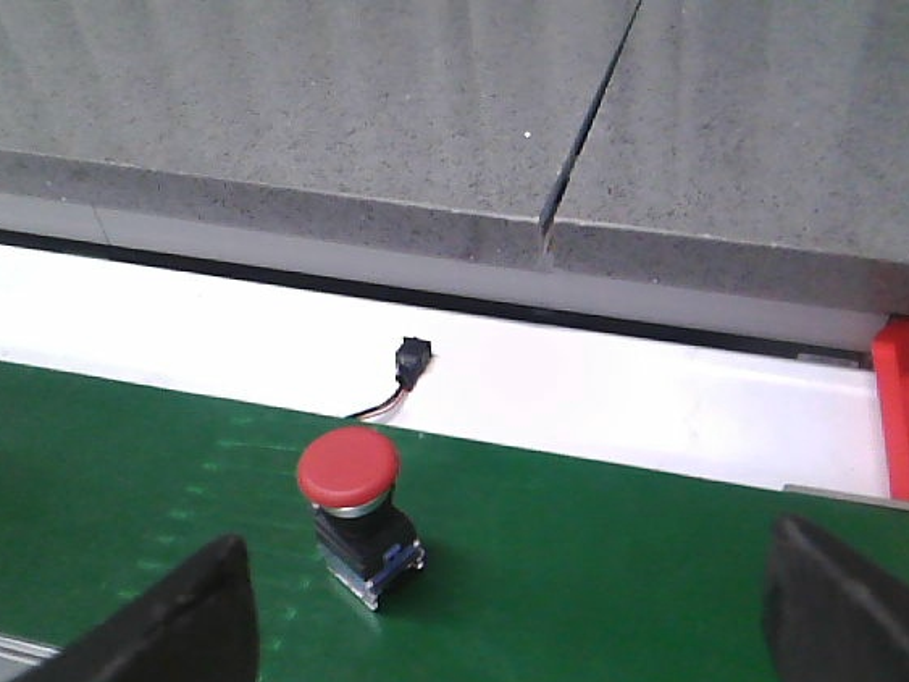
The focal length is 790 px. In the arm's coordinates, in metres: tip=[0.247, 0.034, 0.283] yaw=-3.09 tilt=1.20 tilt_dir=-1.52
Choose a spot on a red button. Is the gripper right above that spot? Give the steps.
Red button: at (357, 514)
Going straight down, the gripper lands: below the image
Error right in the image ≈ -0.060 m
Error up in the image ≈ 0.117 m
Image right, in the arm's axes = (cos(yaw), sin(yaw)) = (cos(-3.09), sin(-3.09)) = (-0.999, -0.052)
Image up, in the arm's axes = (-sin(yaw), cos(yaw)) = (0.052, -0.999)
Move = error right × image right + error up × image up = -0.060 × (-0.999, -0.052) + 0.117 × (0.052, -0.999) = (0.066, -0.114) m
Goal = tip + move = (0.247, 0.034) + (0.066, -0.114) = (0.313, -0.080) m
Length of the move = √(0.066² + (-0.114)²) = 0.132 m
Lined up (within 0.02 m)? 0.132 ≥ 0.02, so no
